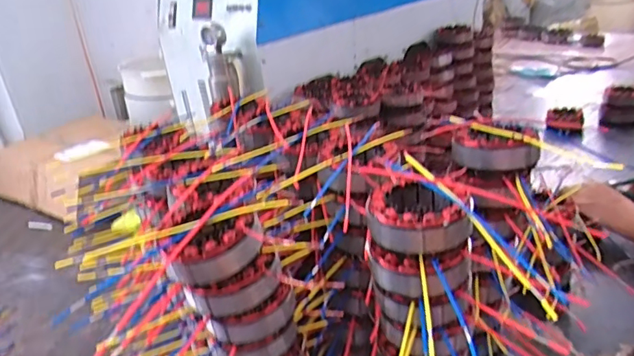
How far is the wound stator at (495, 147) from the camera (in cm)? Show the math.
Edge pixels: (450, 150), (540, 150)
Real size ≈ 9.7 cm
Size in the image = 540 - 450 = 90 px
Focal length ≈ 510 px
Depth = focal length * real size / size in the image = 510 * 9.7 / 90 = 55.0 cm
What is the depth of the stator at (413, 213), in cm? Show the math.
Edge pixels: (367, 224), (472, 224)
Real size ≈ 9.0 cm
Size in the image = 472 - 367 = 105 px
Depth = focal length * real size / size in the image = 510 * 9.0 / 105 = 43.7 cm
